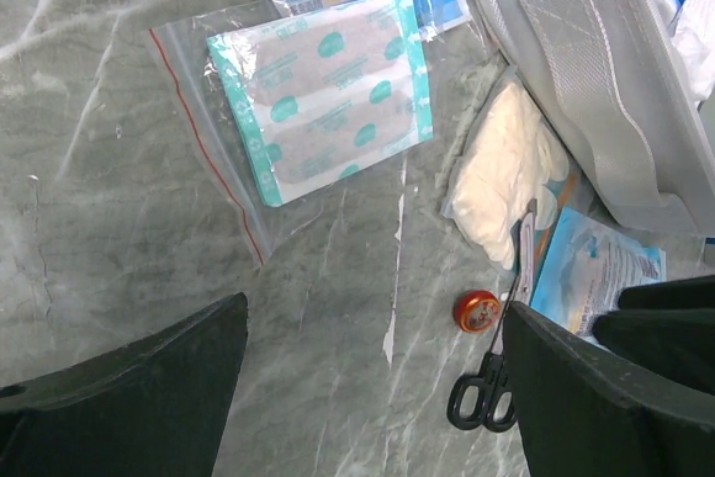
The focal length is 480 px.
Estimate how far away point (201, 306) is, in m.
0.189
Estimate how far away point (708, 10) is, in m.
0.350
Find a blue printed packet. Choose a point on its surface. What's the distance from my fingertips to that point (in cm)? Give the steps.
Where the fingertips would meet: pixel (373, 308), depth ~ 14.9 cm
Blue printed packet: pixel (327, 86), depth ~ 19.1 cm
Forward = object depth - fingertip depth = 19.1 - 14.9 = 4.2 cm
Right of the fingertips ~ -2.0 cm
Down from the fingertips ~ -8.3 cm
Distance = sqrt(forward**2 + right**2 + down**2) = sqrt(4.2**2 + (-2.0)**2 + (-8.3)**2) = 9.5 cm
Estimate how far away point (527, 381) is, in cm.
12.0
